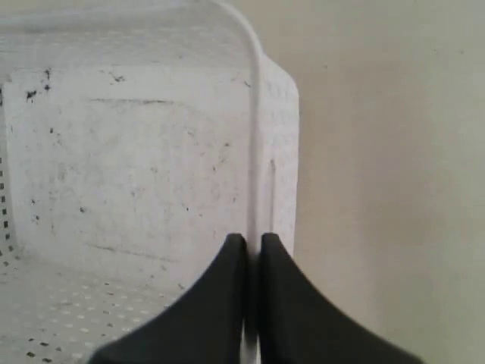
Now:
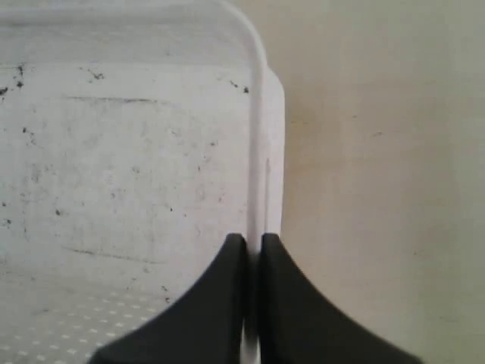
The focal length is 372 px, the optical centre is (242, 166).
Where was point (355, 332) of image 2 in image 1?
on the gripper
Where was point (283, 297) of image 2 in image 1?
on the gripper
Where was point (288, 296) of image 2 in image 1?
on the gripper
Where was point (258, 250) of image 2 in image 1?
on the gripper
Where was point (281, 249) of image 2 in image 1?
on the gripper
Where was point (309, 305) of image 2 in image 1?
on the gripper
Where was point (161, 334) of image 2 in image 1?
on the gripper
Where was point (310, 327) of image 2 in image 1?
on the gripper
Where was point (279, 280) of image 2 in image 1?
on the gripper
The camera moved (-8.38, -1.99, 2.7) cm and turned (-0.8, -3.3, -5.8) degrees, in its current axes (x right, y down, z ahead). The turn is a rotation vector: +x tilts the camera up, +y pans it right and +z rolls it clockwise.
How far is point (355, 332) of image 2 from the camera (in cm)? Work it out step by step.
Match in image 1: it moves with the camera, so can't triangulate
Estimated depth ≈ 6.6 cm
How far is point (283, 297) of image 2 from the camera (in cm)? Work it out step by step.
Match in image 1: it moves with the camera, so can't triangulate
Estimated depth ≈ 7.9 cm
